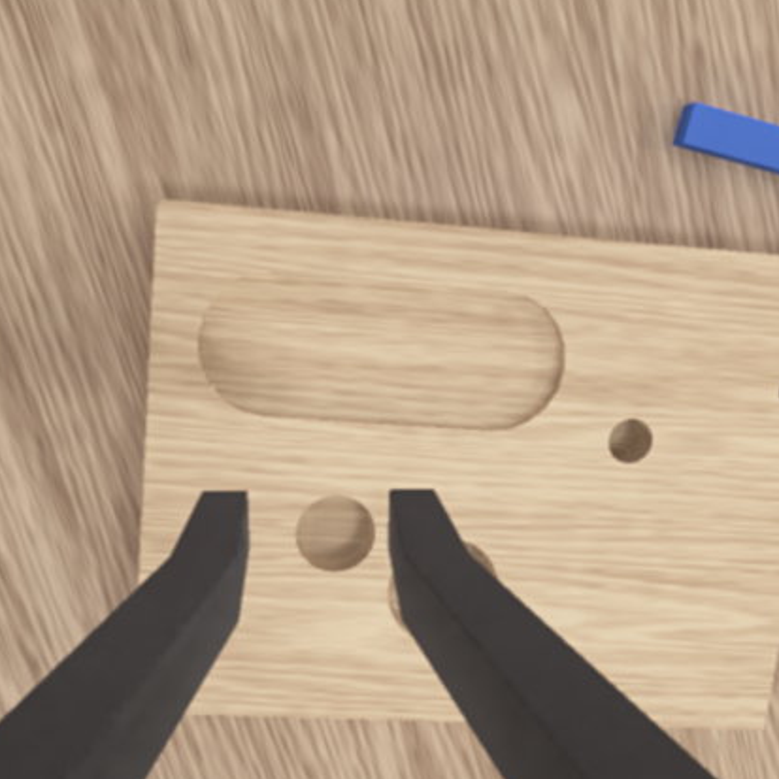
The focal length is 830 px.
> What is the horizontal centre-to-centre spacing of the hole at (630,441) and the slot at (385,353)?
0.07 metres.
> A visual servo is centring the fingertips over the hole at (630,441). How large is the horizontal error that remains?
0.09 metres.
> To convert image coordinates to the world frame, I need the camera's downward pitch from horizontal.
76°.
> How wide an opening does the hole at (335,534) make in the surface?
0.02 metres.
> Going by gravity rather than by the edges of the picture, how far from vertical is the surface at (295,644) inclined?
90°.
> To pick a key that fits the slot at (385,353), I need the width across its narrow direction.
0.04 metres.
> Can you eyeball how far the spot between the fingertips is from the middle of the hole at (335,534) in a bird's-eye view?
0.03 metres.
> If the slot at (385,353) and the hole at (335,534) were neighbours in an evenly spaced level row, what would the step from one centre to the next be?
0.05 metres.
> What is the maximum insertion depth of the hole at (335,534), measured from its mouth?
0.01 metres.
